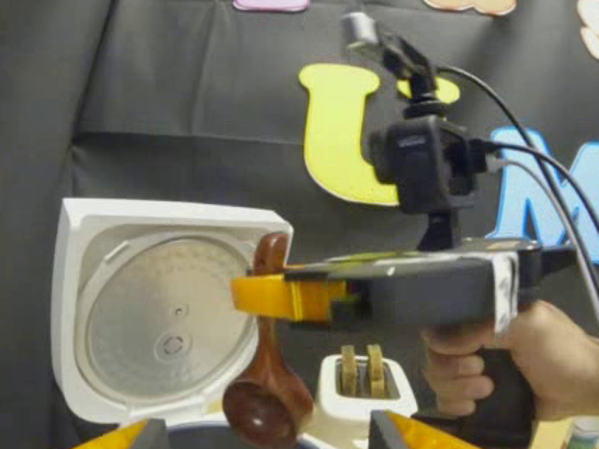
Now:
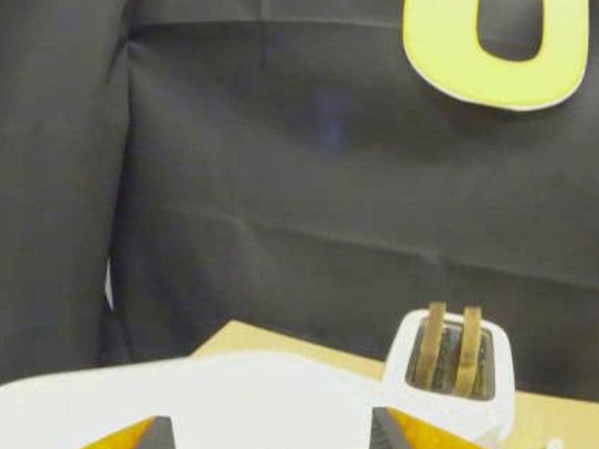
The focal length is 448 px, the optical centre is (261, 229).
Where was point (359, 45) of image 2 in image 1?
[270, 159]
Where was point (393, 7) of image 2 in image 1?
[297, 127]
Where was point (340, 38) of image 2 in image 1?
[256, 153]
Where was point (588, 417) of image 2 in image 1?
hidden
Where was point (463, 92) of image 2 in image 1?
[350, 195]
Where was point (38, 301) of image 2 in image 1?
out of view
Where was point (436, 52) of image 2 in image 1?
[329, 166]
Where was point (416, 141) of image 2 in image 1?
[314, 232]
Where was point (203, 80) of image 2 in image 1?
[140, 183]
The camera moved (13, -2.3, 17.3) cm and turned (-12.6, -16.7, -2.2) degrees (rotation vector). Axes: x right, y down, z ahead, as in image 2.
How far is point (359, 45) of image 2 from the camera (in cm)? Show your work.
Same point in image 1: (270, 159)
Lens distortion: too large to triangulate
Depth ≈ 66.5 cm
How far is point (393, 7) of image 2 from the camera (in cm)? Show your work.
Same point in image 1: (297, 127)
Lens distortion: too large to triangulate
Depth ≈ 62.6 cm
